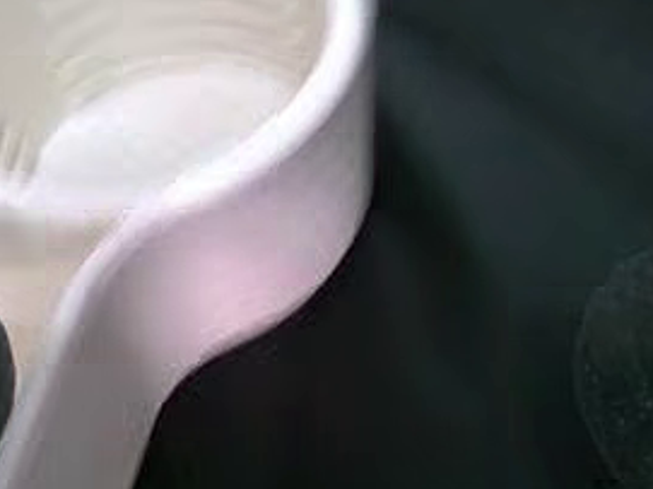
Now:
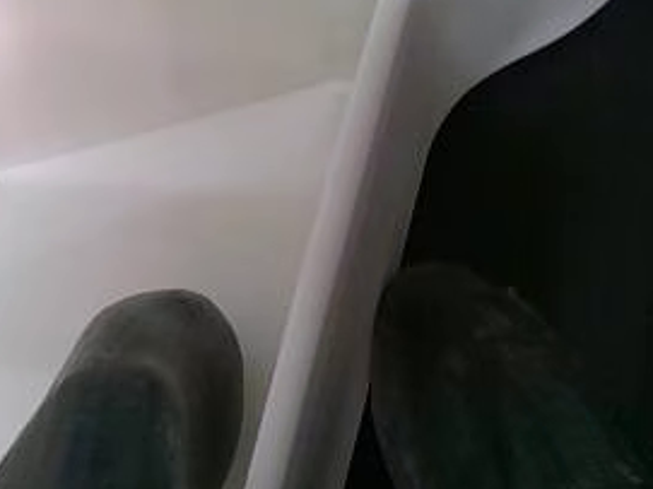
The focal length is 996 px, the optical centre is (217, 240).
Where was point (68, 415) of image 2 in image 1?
on the gripper
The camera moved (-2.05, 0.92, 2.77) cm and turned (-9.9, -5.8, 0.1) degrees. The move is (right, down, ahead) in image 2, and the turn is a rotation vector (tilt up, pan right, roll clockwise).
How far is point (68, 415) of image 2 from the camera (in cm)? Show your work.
Same point in image 1: it moves with the camera, so can't triangulate
Estimated depth ≈ 7.2 cm
